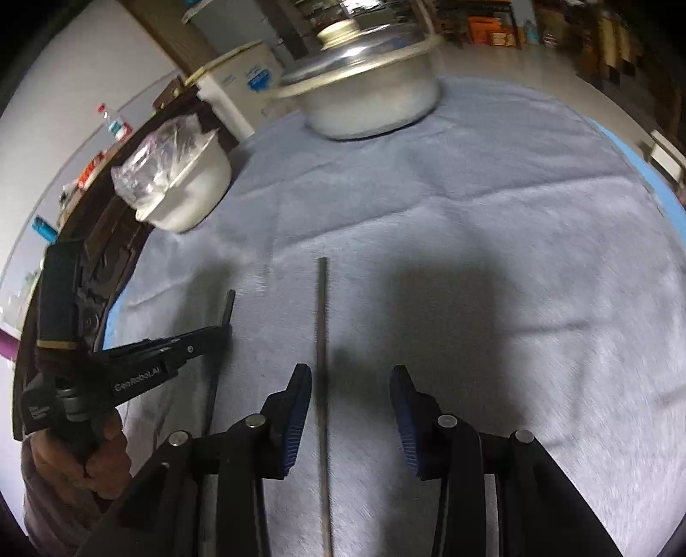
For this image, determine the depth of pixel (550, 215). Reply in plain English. Roughly 6 inches from the viewpoint.
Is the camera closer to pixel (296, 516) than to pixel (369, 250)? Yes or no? yes
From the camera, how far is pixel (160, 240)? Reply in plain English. Depth: 15 inches.
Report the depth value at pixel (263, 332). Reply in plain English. Looks like 8 inches.
